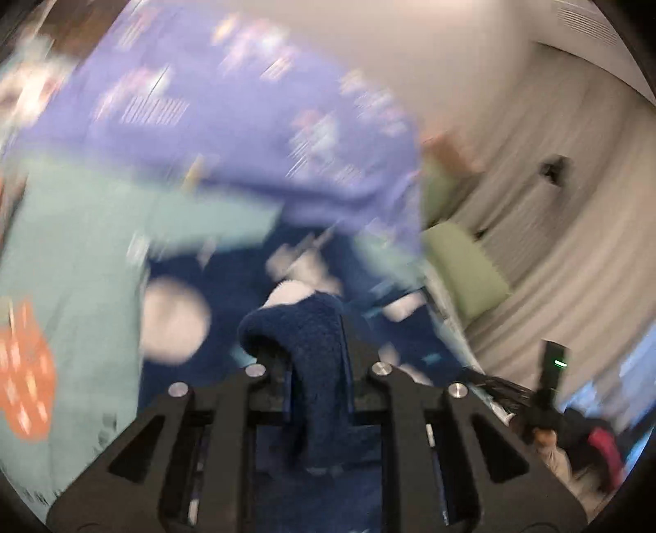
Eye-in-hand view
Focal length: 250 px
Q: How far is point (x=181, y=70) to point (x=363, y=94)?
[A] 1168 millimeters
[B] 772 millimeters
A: B
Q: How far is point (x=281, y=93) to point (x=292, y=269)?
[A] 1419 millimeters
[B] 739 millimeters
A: B
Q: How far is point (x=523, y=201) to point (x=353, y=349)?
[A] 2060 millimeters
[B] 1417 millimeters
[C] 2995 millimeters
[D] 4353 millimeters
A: B
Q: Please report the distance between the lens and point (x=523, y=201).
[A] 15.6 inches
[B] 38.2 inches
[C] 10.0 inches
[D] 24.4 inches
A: B
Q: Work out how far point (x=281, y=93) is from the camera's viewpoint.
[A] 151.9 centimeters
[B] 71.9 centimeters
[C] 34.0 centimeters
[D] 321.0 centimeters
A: B
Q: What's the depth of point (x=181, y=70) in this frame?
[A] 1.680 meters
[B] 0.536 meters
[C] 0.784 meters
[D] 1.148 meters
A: B
